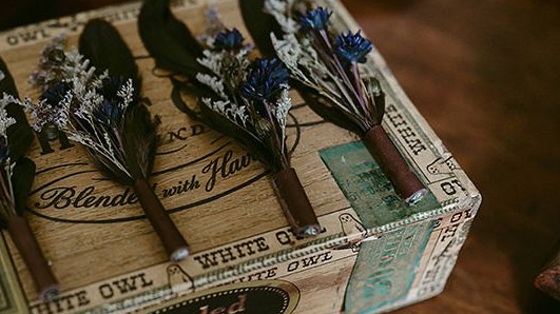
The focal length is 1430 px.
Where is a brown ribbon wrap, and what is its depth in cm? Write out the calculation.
Location: (34, 258)
Edge pixels: (13, 215), (53, 297)
Size in pixels = sqrt((53 - 13)^2 + (297 - 215)^2) = 91 px
True size: about 3.3 cm
Distance = focal length * true size / size in pixels = 1430 * 3.3 / 91 = 51.9 cm
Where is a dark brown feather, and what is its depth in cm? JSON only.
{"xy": [168, 35], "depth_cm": 61.5}
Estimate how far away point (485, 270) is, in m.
0.613
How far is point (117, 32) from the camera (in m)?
0.617
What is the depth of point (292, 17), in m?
0.617
